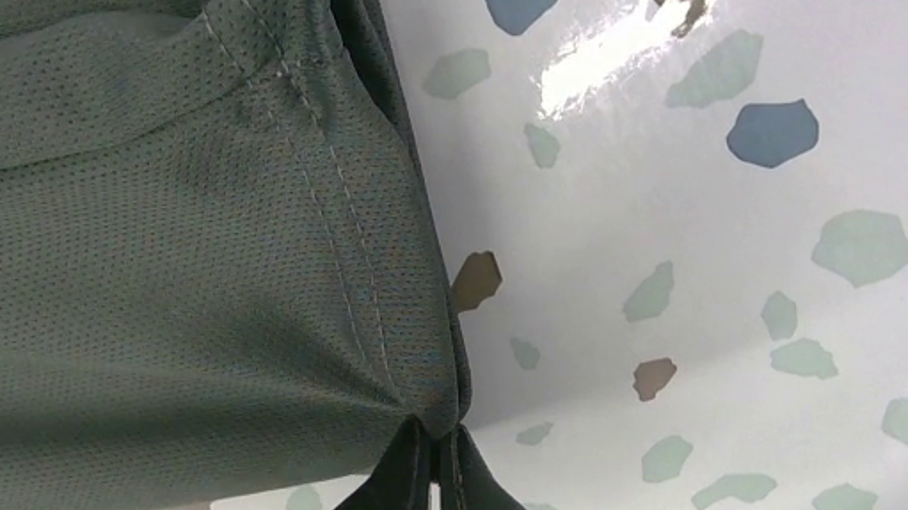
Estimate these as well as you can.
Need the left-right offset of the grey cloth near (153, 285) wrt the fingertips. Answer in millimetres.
left 54

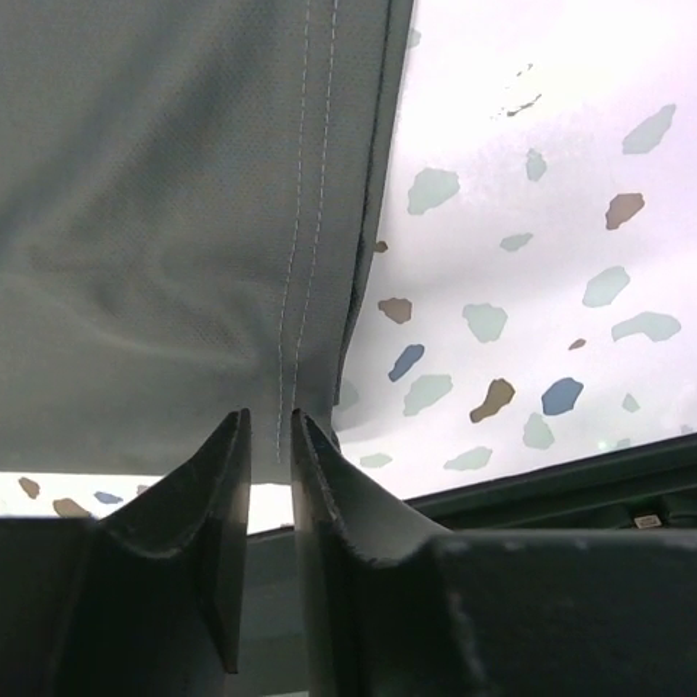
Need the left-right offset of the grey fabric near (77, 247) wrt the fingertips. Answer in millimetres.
left 59

